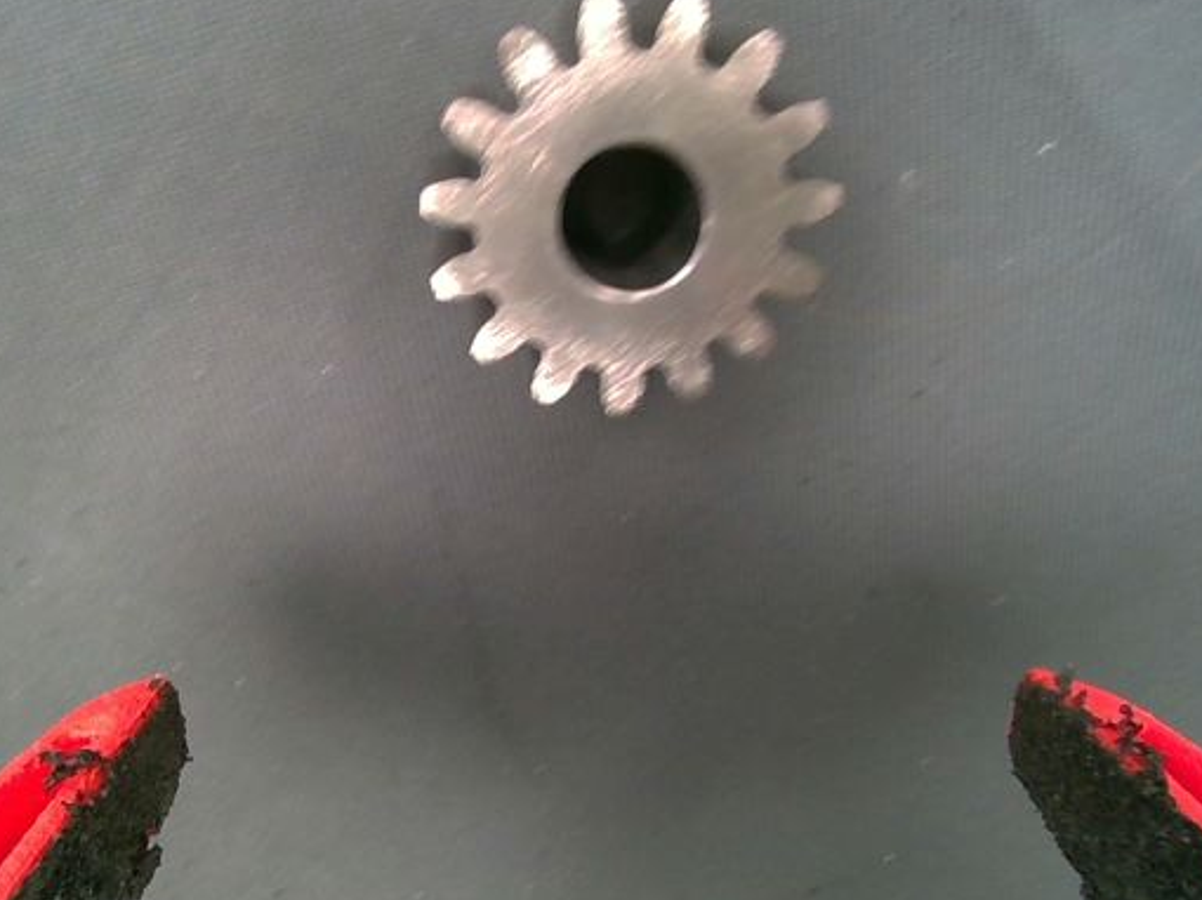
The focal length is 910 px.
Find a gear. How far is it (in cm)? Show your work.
Location: (637, 109)
Opposite edges: (524, 29), (716, 340)
Span in the image = sqrt((716 - 524)^2 + (340 - 29)^2) = 365 px
Actual span ≈ 3.6 cm
Distance from the camera = focal length * actual span / span in the image = 910 * 3.6 / 365 = 9.0 cm
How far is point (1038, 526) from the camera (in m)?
0.135
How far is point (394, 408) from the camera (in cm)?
12.4
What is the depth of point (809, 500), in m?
0.132
